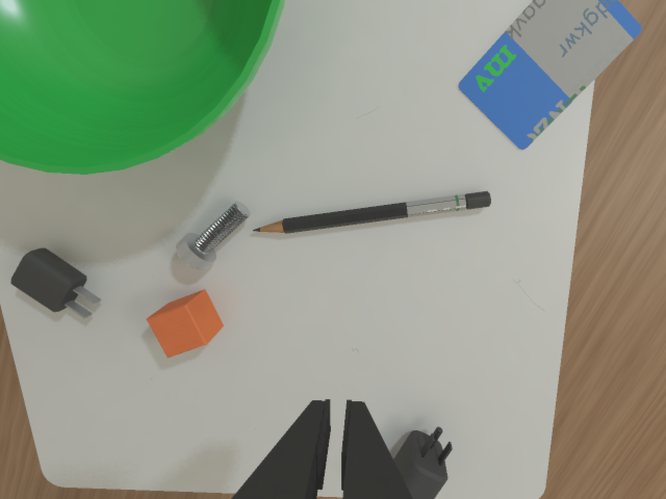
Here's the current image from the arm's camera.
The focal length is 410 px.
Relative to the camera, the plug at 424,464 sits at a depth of 10 in.
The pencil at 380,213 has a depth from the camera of 9 in.
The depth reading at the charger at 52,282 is 11 in.
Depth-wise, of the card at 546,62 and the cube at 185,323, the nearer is the card.
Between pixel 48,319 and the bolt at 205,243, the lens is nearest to the bolt at 205,243.
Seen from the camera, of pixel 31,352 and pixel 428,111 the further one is pixel 31,352.
